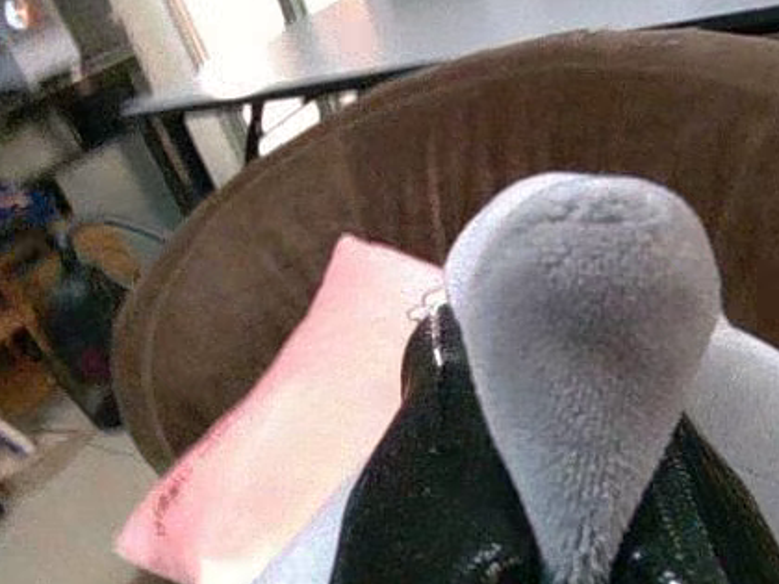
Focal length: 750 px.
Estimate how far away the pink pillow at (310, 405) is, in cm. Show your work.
Physical size ≈ 35.8 cm
Opposite edges: (177, 581), (419, 262)
Apparent size = √((419 − 177)² + (581 − 262)²) = 400 px
Depth = focal length × physical size ÷ apparent size = 750 × 35.8 ÷ 400 = 67.1 cm
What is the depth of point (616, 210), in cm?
6.2
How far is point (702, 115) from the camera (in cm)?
63.6
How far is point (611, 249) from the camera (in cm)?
6.0
